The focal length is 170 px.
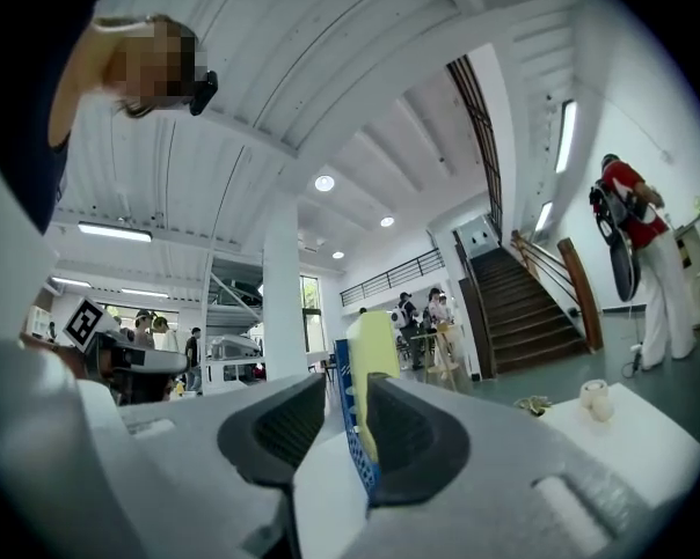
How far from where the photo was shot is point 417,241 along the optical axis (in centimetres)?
696.0

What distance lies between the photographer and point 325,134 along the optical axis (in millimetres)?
1253

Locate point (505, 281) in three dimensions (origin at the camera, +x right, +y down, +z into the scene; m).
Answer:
(3.354, 0.020, 3.070)

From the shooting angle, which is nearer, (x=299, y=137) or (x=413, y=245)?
(x=299, y=137)

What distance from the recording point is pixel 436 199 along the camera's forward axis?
644.0 centimetres

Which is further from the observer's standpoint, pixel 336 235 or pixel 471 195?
pixel 336 235

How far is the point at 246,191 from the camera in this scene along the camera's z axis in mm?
1839

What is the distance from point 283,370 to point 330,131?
1.916 m

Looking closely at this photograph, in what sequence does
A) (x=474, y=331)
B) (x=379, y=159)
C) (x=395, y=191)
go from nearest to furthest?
(x=474, y=331) < (x=379, y=159) < (x=395, y=191)

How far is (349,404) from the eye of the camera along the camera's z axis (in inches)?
14.21

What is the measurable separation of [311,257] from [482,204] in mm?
7460

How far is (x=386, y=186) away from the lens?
20.867 ft

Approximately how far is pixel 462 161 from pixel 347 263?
22.925 feet

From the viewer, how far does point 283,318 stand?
1248mm

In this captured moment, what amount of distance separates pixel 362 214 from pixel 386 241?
1.670 m

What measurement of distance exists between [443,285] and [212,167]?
667.1 cm

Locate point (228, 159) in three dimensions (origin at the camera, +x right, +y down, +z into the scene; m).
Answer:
(-1.239, -1.261, 1.398)

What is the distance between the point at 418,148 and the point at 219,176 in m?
6.070

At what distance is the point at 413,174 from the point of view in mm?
6016

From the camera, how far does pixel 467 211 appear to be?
5.948m

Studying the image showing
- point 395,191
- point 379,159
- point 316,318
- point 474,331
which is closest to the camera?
point 474,331

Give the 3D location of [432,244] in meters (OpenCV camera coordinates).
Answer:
(3.278, -1.392, 6.553)

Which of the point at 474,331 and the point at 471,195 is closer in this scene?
the point at 474,331
